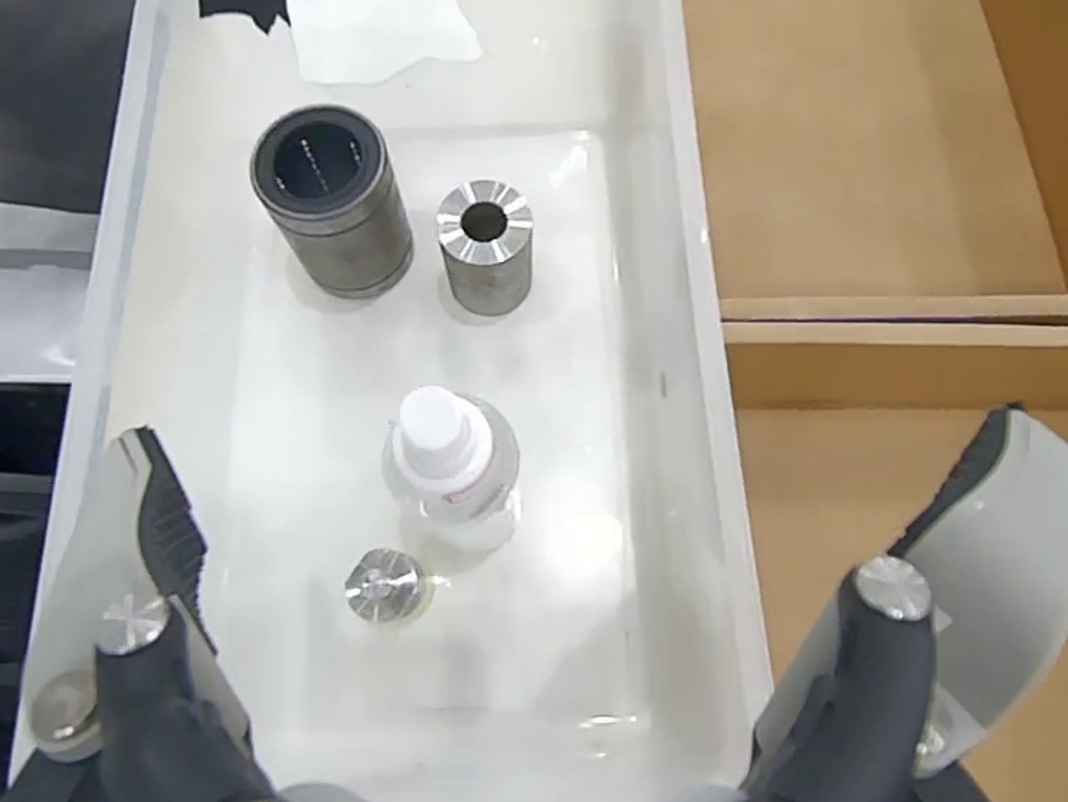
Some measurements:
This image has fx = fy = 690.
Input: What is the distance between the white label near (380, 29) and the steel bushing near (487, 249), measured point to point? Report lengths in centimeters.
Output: 10.6 centimeters
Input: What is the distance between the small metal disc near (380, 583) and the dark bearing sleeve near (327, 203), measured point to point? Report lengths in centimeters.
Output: 13.6 centimeters
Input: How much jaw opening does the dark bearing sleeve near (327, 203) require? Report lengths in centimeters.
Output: 4.8 centimeters
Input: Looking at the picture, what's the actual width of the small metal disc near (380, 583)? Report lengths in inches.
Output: 1.1 inches
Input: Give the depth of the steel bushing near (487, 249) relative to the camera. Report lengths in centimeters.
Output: 26.5 centimeters
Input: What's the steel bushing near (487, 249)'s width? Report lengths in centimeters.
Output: 3.5 centimeters
